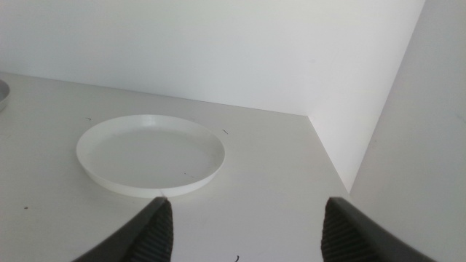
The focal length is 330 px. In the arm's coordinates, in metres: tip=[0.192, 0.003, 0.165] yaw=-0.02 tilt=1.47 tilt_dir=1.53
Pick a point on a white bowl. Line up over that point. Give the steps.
White bowl: at (151, 153)
Where the gripper would land: below the image
Offset right in the image ≈ -0.093 m
Offset up in the image ≈ 0.296 m
Image right, in the arm's axes = (cos(yaw), sin(yaw)) = (cos(-0.02), sin(-0.02)) = (1.000, -0.020)
Image up, in the arm's axes = (-sin(yaw), cos(yaw)) = (0.020, 1.000)
Move = offset right × image right + offset up × image up = -0.093 × (1.000, -0.020) + 0.296 × (0.020, 1.000) = (-0.087, 0.298) m
New position = tip + move = (0.192, 0.003) + (-0.087, 0.298) = (0.105, 0.301) m
Length of the move = √((-0.087)² + 0.298²) = 0.310 m
Lined up before the move (within 0.02 m)? 0.310 ≥ 0.02, so no
